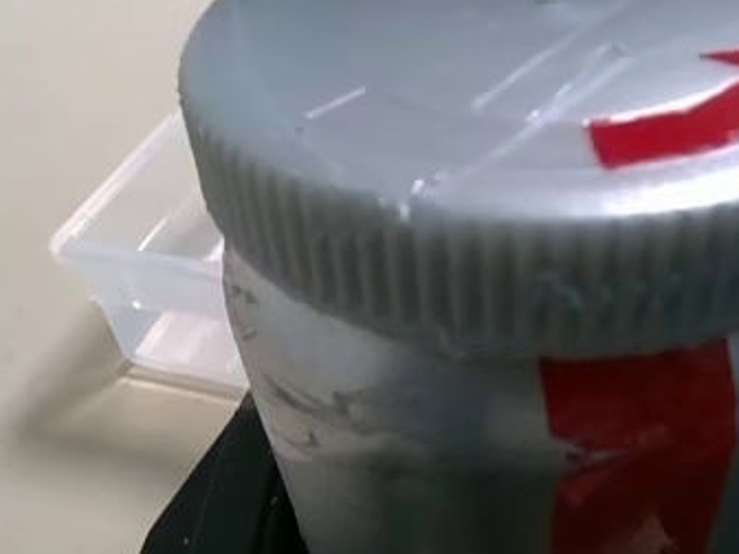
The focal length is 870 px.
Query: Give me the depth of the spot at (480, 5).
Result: 2.7 in
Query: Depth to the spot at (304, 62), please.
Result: 2.5 in
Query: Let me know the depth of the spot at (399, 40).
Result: 2.6 in
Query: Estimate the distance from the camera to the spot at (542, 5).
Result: 2.7 in
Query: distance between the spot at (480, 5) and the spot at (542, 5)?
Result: 0.2 in
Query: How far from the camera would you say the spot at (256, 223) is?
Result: 2.4 in
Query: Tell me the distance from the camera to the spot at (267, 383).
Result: 2.8 in
